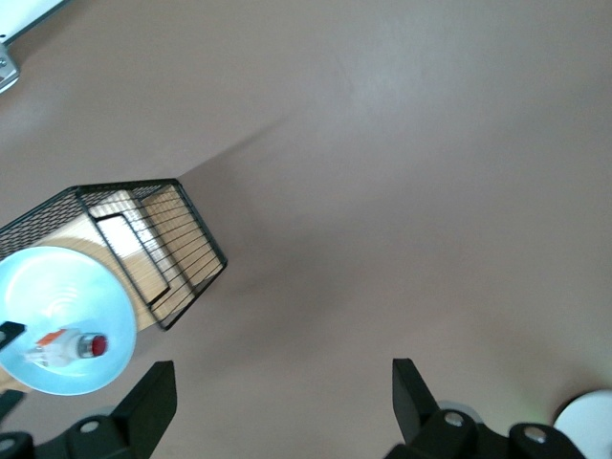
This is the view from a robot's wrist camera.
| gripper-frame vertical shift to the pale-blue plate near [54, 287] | 3.8 cm down. |
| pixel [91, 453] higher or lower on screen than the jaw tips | Lower. |
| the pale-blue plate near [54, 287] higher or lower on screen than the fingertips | Higher. |
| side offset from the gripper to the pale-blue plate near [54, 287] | 28.8 cm left. |
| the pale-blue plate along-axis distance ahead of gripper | 27.1 cm. |
